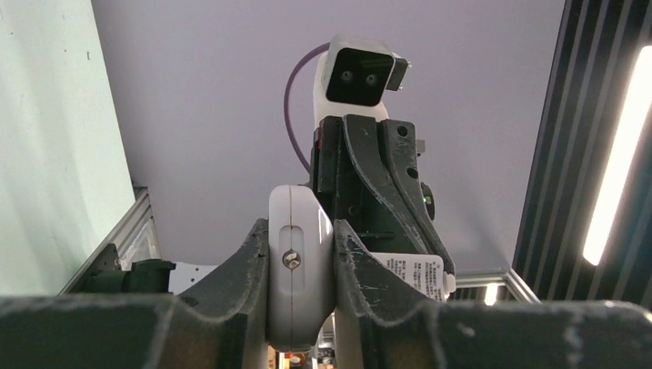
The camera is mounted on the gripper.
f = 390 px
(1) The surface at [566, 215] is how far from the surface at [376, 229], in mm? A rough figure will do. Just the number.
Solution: 2764
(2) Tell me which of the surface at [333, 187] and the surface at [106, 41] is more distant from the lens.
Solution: surface at [106, 41]
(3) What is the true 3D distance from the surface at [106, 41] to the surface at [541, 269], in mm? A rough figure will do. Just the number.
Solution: 2951
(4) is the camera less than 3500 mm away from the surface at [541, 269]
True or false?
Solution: true
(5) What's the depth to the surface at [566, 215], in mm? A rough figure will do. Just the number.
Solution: 2542
